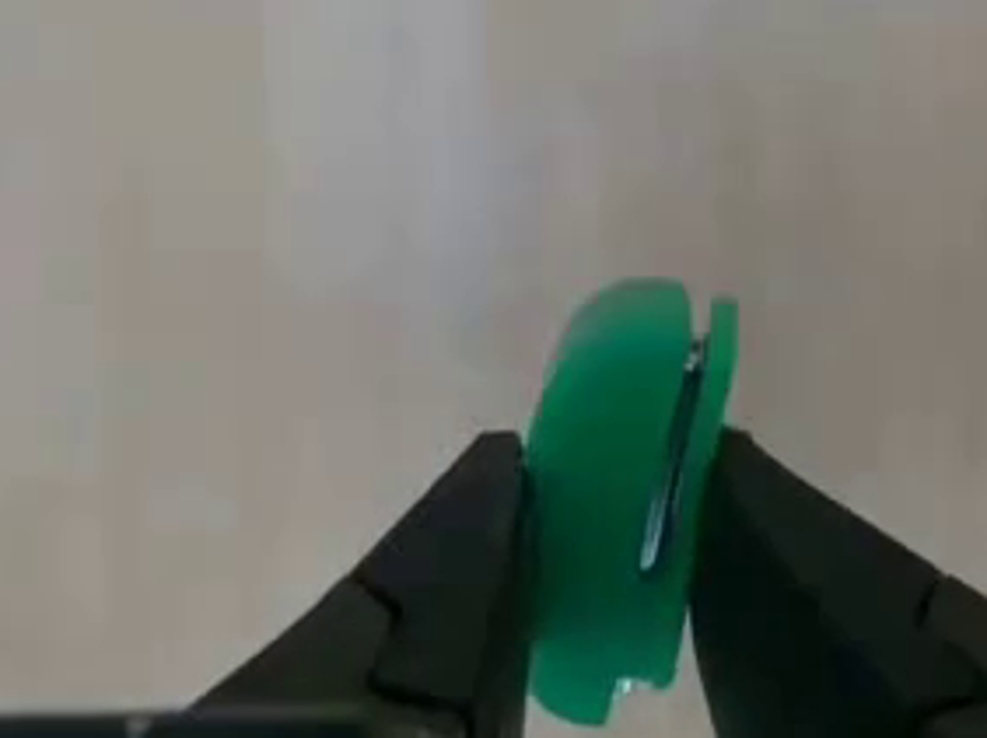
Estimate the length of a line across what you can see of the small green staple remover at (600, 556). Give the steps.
Real size ≈ 4.0 cm
Opposite edges: (568, 722), (654, 282)
Apparent size = √((654 - 568)² + (722 - 282)²) = 448 px
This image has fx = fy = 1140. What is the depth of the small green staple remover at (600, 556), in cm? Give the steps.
Depth = focal length × real size / apparent size = 1140 × 4.0 / 448 = 10.2 cm
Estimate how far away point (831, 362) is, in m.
0.14
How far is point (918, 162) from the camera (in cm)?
13.4
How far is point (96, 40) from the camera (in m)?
0.15
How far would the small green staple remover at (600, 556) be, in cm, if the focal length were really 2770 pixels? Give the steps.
Depth = focal length × real size / apparent size = 2770 × 4.0 / 448 = 24.7 cm
